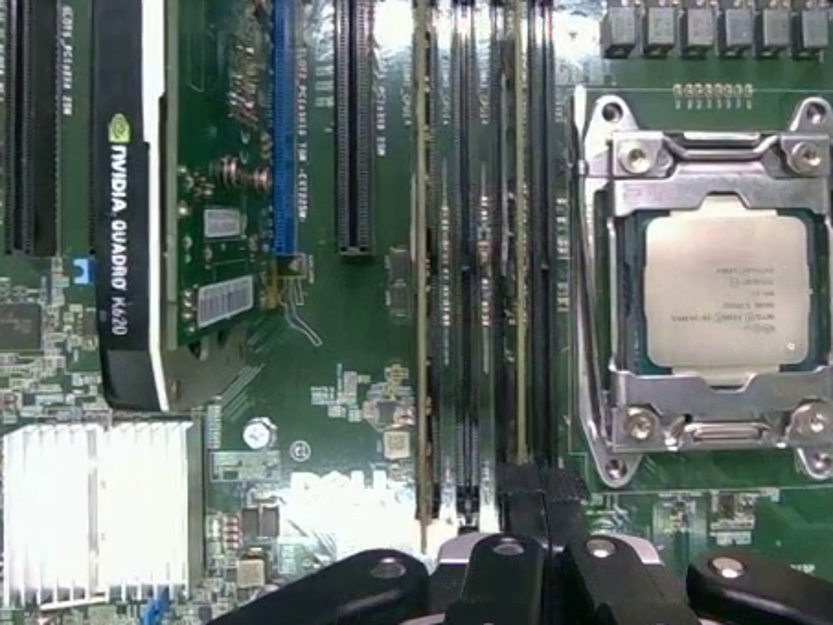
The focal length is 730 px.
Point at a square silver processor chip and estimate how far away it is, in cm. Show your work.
Pixel: (729, 291)
Endpoints: (727, 197), (727, 383)
Apparent size = 383 − 197 = 186 px
Real size ≈ 4.8 cm
Depth = focal length × real size / apparent size = 730 × 4.8 / 186 = 18.8 cm
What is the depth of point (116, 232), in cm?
12.0
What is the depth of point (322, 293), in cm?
19.0
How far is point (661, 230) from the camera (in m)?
0.188
